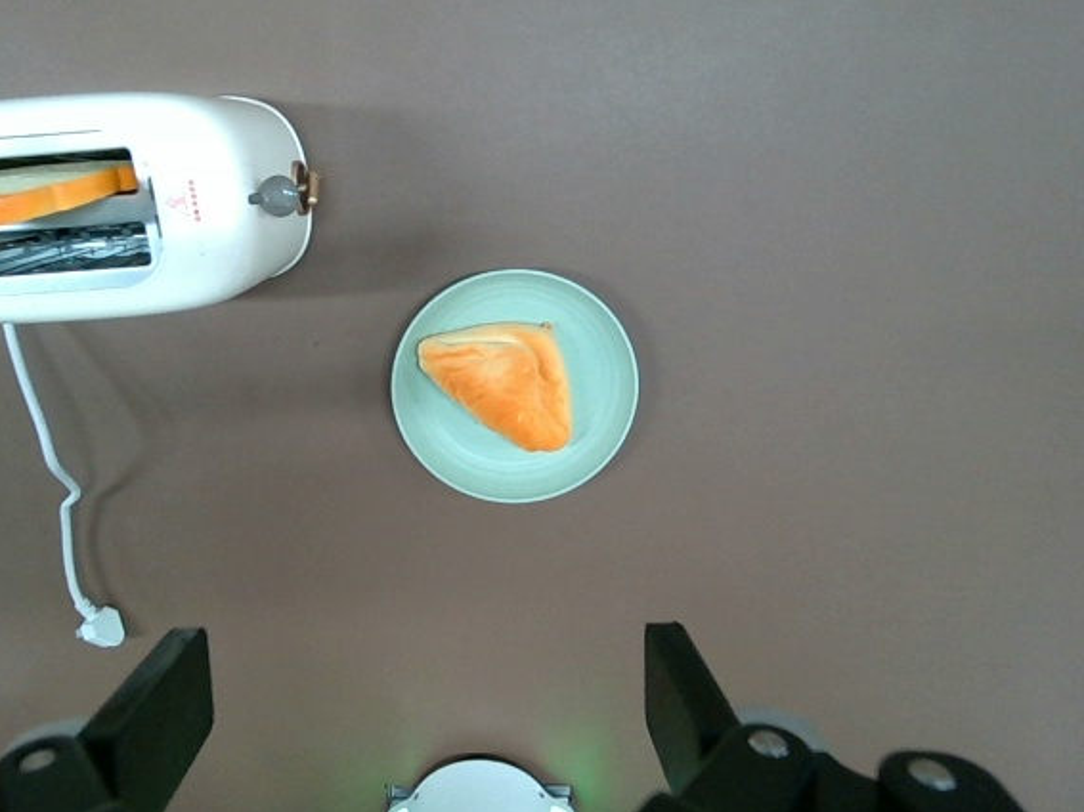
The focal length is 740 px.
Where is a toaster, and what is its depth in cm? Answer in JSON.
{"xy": [211, 220], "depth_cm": 42.2}
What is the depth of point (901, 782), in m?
0.09
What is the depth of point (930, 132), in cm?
55.1
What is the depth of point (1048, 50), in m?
0.53
